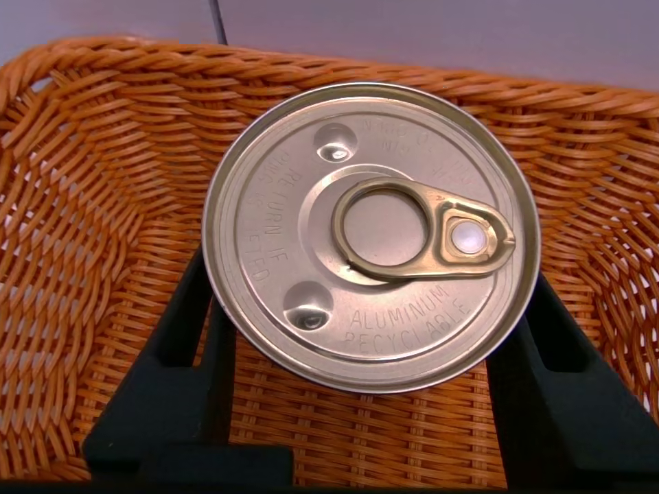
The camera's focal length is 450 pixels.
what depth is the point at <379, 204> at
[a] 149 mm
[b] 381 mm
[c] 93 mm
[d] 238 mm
[c] 93 mm
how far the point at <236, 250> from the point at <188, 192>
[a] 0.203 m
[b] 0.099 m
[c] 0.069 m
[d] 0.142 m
[d] 0.142 m
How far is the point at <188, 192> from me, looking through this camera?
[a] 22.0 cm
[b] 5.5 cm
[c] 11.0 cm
[a] 22.0 cm
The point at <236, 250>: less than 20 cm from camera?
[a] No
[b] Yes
[b] Yes
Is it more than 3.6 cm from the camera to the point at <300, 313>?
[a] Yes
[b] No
[a] Yes
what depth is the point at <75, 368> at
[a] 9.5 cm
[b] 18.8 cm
[b] 18.8 cm
